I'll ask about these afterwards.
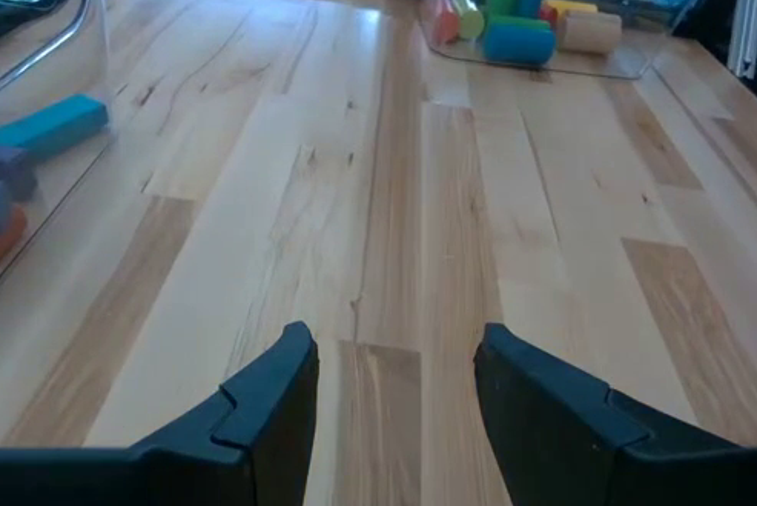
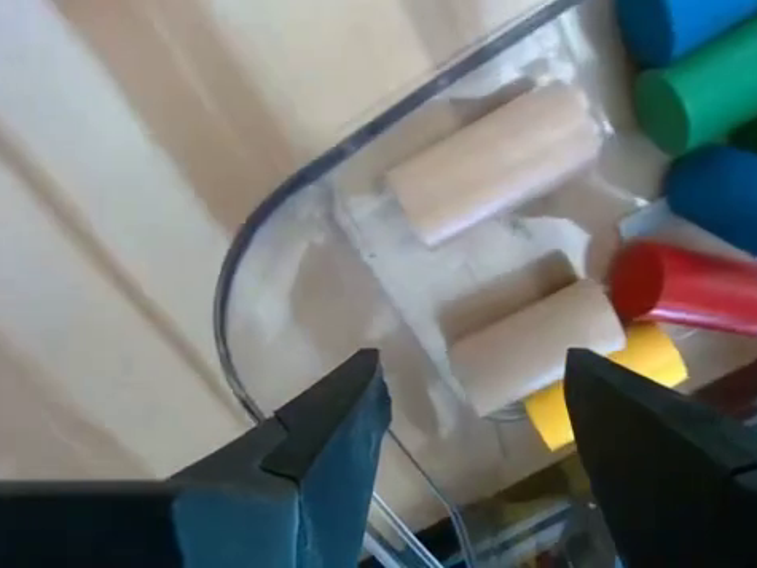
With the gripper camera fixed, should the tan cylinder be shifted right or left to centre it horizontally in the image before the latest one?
Left.

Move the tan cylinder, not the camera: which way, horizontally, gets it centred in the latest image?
Left.

